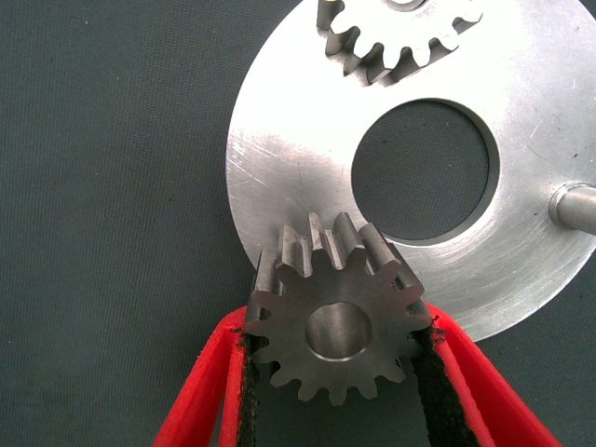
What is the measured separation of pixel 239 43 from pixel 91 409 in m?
0.141

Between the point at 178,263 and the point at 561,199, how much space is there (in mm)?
124

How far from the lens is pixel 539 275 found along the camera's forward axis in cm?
11.8

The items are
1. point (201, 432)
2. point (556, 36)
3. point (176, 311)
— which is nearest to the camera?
point (201, 432)

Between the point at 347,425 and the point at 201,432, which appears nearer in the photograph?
the point at 201,432

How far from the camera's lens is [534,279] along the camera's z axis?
11.8 centimetres

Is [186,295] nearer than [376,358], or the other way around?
[376,358]

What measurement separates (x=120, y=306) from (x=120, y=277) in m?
0.011

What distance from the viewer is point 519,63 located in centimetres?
10.3

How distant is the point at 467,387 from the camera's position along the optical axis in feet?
0.221

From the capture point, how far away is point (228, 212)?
0.118m

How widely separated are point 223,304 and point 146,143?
0.059 m

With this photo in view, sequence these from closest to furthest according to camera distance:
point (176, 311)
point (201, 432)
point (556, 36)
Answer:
point (201, 432)
point (556, 36)
point (176, 311)

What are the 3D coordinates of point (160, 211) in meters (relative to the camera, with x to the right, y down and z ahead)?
(-0.046, -0.006, 0.117)

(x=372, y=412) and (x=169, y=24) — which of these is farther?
(x=372, y=412)

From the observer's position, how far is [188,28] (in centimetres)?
10.4

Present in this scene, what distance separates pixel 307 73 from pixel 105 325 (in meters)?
0.109

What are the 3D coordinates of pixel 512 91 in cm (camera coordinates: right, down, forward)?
(6.2, -4.1, 10.4)

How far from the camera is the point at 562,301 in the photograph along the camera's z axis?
0.127 metres

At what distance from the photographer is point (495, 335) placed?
5.12 inches

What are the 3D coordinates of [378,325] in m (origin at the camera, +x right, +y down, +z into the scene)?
(0.017, 0.021, 0.079)

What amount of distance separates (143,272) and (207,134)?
0.052 meters

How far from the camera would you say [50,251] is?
0.120 metres
